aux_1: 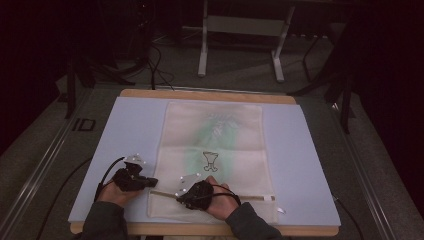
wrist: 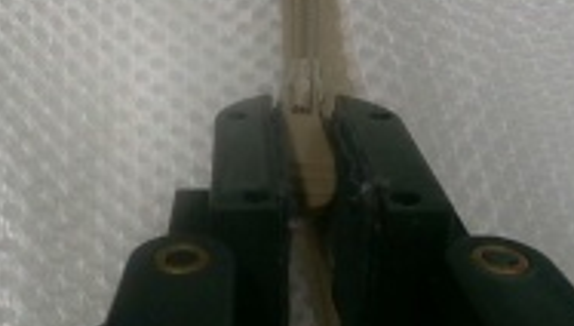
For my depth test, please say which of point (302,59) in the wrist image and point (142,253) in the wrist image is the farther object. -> Point (302,59) in the wrist image sits farther back.
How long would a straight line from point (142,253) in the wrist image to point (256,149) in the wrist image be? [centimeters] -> Approximately 2.2 centimetres.
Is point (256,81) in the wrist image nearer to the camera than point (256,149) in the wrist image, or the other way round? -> point (256,149) in the wrist image
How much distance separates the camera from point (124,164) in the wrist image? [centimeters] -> Looks like 11.9 centimetres.
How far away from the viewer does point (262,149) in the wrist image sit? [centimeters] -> About 8.7 centimetres from the camera.
